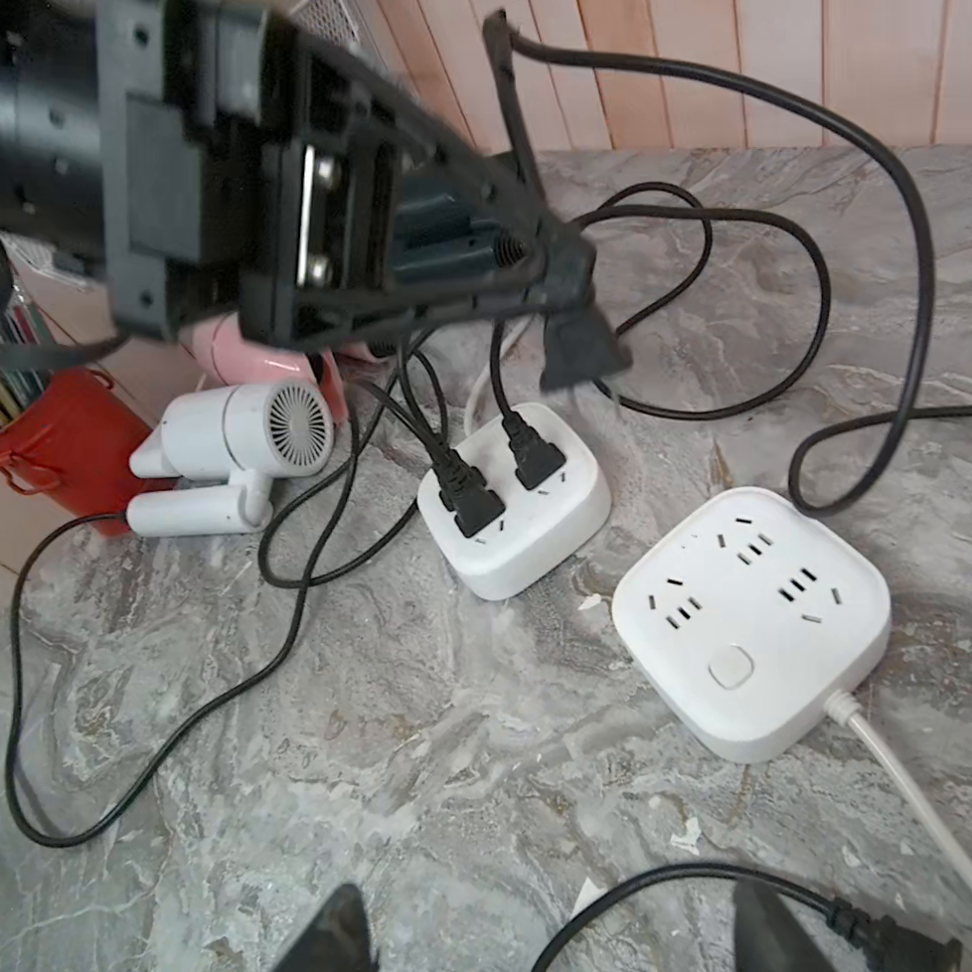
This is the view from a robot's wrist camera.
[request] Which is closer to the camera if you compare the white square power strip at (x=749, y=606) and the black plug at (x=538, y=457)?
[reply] The white square power strip.
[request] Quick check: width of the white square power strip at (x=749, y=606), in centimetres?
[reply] 10.0 centimetres.
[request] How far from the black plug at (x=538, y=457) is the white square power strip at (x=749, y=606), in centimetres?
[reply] 14.0 centimetres.
